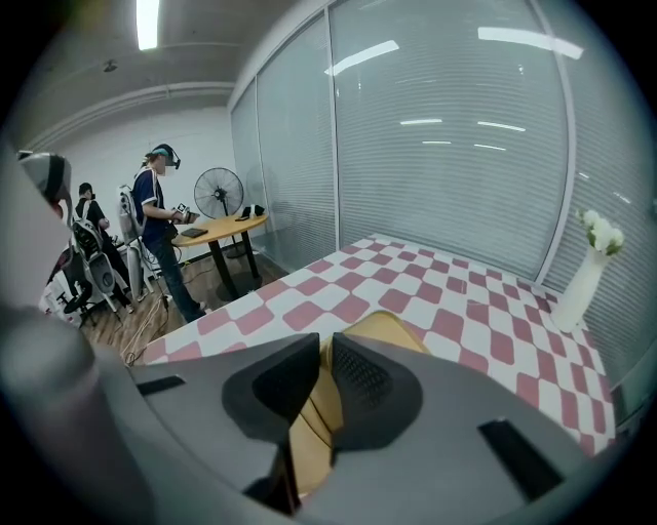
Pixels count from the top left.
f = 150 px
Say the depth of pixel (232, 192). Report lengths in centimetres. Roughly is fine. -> 206 centimetres
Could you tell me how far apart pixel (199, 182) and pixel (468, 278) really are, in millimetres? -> 2942 millimetres
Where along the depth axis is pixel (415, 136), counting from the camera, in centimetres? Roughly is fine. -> 50 centimetres
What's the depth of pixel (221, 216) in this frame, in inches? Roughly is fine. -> 83 inches
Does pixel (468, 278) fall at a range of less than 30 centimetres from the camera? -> nope
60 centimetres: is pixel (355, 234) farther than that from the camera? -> yep
